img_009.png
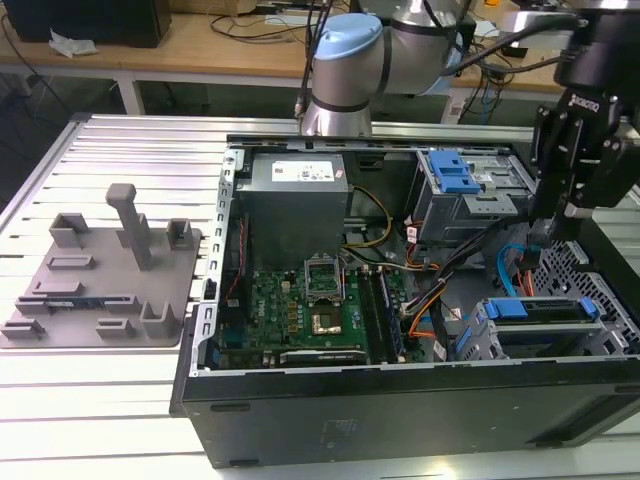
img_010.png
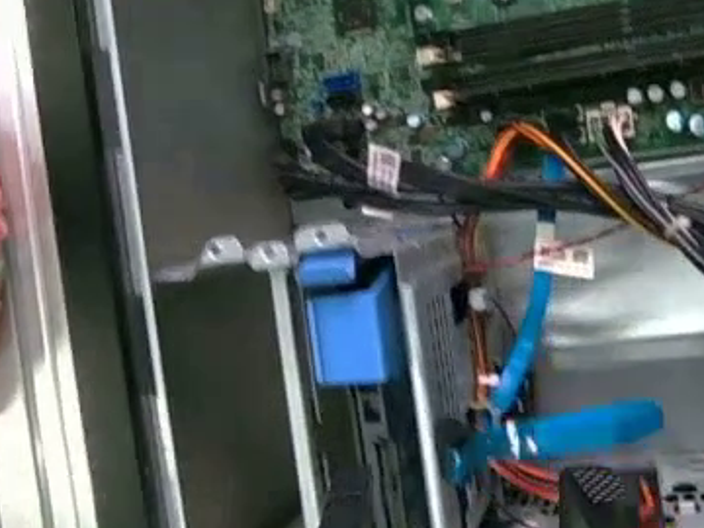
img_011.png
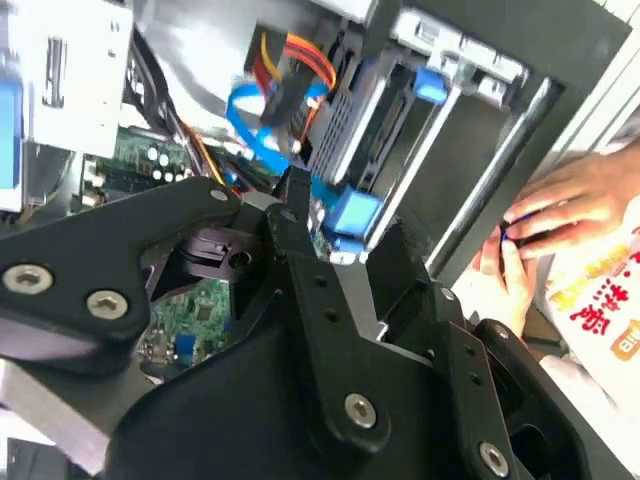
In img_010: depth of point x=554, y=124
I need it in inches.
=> 12.9
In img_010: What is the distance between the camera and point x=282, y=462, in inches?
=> 14.0
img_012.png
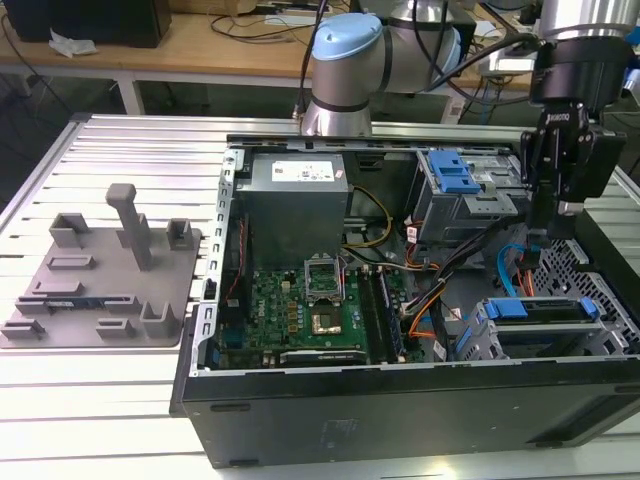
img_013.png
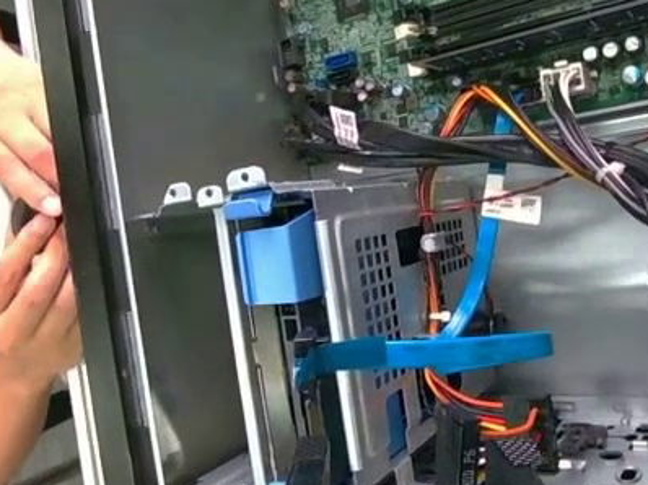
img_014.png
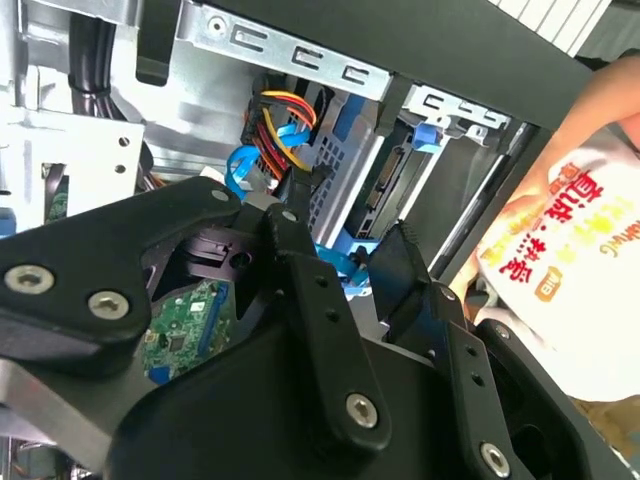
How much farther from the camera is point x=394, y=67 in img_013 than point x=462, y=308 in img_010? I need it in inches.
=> 1.8
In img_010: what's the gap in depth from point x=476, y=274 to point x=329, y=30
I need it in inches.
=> 2.6
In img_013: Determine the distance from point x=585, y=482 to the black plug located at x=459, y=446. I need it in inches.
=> 4.8
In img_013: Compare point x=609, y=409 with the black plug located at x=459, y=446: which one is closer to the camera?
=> black plug located at x=459, y=446
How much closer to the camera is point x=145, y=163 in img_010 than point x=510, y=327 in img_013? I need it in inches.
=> 3.4
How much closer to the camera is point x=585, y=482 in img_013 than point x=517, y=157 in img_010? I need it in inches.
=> 2.8
